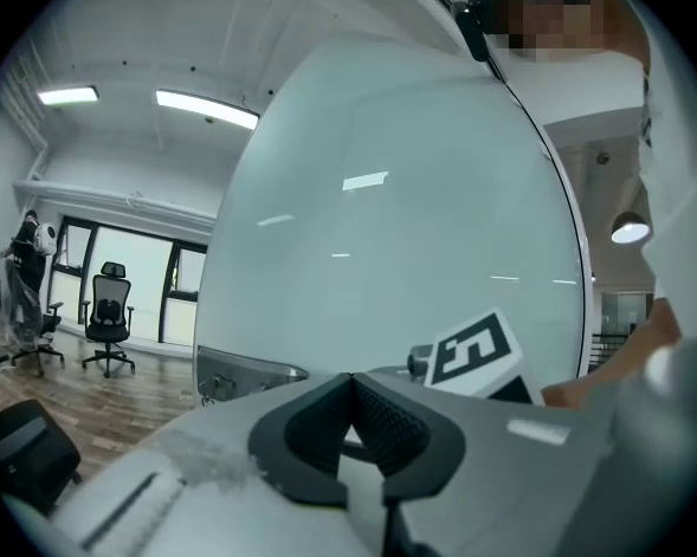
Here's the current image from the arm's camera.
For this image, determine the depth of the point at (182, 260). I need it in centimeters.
Close to 215.0 cm.
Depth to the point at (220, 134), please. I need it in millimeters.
The point at (220, 134) sits about 1801 mm away.
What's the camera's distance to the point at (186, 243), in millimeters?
I'd say 2167 mm.
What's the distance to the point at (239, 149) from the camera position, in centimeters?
I'd say 215.0 cm.
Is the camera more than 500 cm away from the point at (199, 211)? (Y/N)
N.
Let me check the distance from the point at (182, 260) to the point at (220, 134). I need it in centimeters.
My estimate is 198.2 cm.
